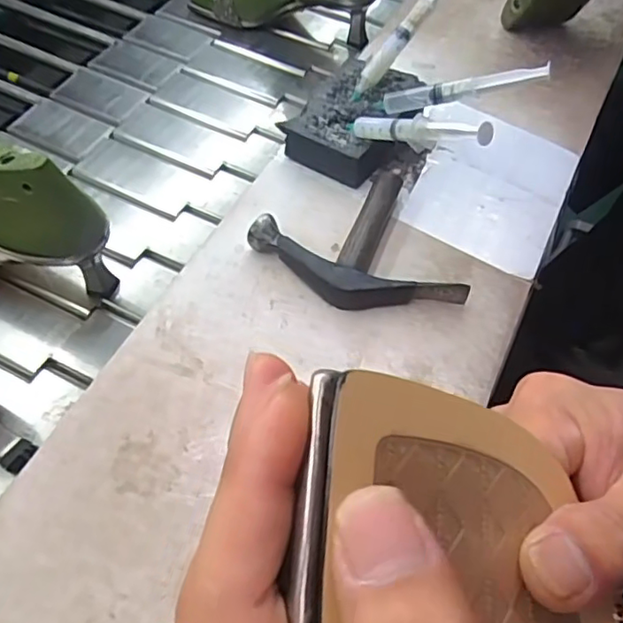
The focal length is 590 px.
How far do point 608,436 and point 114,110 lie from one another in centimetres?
61.7

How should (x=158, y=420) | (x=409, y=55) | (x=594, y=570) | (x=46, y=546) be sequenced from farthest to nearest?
(x=409, y=55) > (x=158, y=420) > (x=46, y=546) > (x=594, y=570)

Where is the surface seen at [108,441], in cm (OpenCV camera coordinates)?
(-13.0, 8.4, 38.7)

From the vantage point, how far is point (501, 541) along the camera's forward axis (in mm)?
153

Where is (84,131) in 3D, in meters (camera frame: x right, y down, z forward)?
(-0.235, -0.187, 0.638)

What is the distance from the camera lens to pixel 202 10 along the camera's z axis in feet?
2.47

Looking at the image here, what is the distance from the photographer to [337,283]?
17.07 inches

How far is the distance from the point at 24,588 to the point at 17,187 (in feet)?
0.84

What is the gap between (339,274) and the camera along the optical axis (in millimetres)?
436

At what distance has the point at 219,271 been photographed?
0.47m

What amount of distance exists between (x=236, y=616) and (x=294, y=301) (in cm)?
35.1

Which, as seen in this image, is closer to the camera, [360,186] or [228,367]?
[228,367]

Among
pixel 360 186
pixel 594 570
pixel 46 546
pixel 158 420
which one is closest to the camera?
pixel 594 570

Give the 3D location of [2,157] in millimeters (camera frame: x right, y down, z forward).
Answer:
(-211, -105, 424)

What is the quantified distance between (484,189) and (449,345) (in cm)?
16.4

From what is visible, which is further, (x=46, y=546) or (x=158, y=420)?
(x=158, y=420)

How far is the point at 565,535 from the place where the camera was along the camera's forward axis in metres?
0.16

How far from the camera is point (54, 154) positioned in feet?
2.02

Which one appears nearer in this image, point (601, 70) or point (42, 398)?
point (42, 398)

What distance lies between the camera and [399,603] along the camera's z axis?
0.336 feet

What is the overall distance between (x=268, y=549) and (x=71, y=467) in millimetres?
303

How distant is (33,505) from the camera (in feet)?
1.19

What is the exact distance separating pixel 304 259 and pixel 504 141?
0.25m
